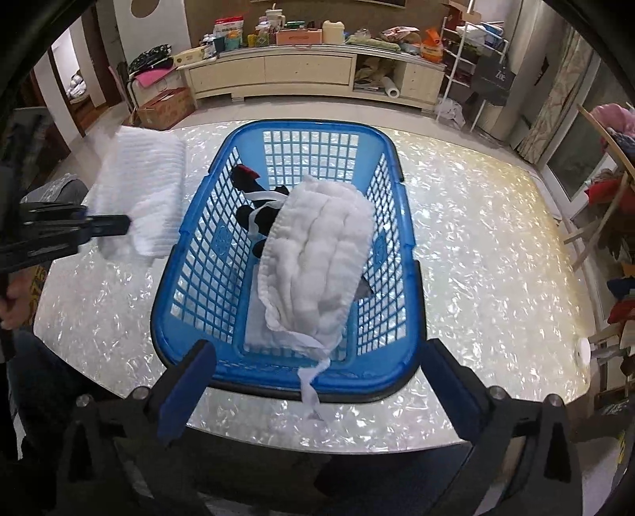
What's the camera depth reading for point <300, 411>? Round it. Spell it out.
Twenty-three centimetres.

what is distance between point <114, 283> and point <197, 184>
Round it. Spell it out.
Twenty-three centimetres.

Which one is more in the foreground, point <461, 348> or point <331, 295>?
Point <331, 295>.

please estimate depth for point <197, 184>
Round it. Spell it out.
Thirty-eight centimetres.

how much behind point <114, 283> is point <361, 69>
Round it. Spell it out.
Ninety-seven centimetres.

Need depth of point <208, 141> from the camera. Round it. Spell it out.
Forty-four centimetres.

